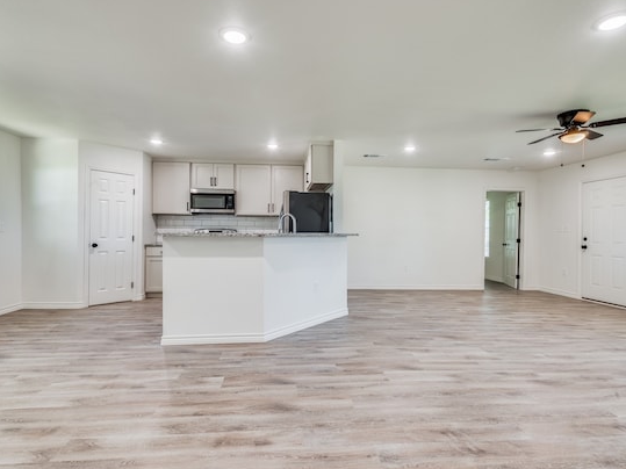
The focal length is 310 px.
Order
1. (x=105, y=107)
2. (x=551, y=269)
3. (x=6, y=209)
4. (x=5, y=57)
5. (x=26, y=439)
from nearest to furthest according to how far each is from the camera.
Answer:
(x=26, y=439), (x=5, y=57), (x=105, y=107), (x=6, y=209), (x=551, y=269)

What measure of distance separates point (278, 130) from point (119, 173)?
2832 millimetres

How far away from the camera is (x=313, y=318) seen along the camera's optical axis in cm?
378

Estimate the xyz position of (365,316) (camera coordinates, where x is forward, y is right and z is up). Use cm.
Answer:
(422, 71, -111)

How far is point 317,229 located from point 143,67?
9.03 ft

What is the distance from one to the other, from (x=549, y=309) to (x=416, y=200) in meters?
2.87

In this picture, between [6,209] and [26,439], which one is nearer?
[26,439]

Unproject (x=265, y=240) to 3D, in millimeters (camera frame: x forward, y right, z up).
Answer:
(3173, -489, -65)

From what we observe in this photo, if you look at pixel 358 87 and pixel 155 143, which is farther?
pixel 155 143

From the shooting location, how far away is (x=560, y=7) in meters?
1.77

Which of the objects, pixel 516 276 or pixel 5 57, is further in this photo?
pixel 516 276

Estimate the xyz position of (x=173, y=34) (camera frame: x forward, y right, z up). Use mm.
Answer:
(2033, -917, 1316)

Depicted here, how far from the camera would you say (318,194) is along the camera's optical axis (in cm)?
449

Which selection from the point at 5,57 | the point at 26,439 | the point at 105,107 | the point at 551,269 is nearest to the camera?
the point at 26,439

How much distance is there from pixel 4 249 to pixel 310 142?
444 centimetres

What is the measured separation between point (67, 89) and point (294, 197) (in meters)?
2.66

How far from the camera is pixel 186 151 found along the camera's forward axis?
5116 mm

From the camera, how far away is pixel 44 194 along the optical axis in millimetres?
4488

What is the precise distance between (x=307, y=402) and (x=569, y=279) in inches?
241

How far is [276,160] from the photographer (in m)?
5.71

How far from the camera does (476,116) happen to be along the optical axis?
3480mm

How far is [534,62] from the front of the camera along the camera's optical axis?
7.72 ft

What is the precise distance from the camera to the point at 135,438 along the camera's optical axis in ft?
5.49
